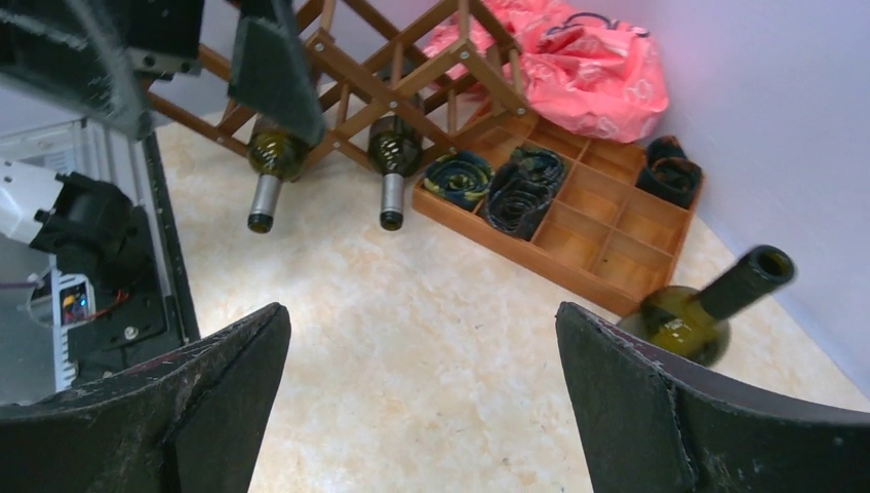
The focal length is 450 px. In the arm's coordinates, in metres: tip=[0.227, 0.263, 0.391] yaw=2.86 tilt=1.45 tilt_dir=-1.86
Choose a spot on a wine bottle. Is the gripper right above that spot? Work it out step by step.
Wine bottle: pixel (394, 138)
Spot straight below the gripper: (397, 466)
Error right in the picture ~ -0.023 m
Error up in the picture ~ 0.362 m
Picture right, in the arm's axes = (cos(yaw), sin(yaw)) = (cos(2.86), sin(2.86)) = (-0.961, 0.278)
Picture up, in the arm's axes = (-sin(yaw), cos(yaw)) = (-0.278, -0.961)
Move = error right * picture right + error up * picture up = -0.023 * (-0.961, 0.278) + 0.362 * (-0.278, -0.961) = (-0.079, -0.354) m
Goal = tip + move = (0.227, 0.263) + (-0.079, -0.354) = (0.148, -0.091) m
Distance to move = sqrt((-0.079)**2 + (-0.354)**2) = 0.363 m
Lined up (within 0.02 m)? 0.363 >= 0.02, so no
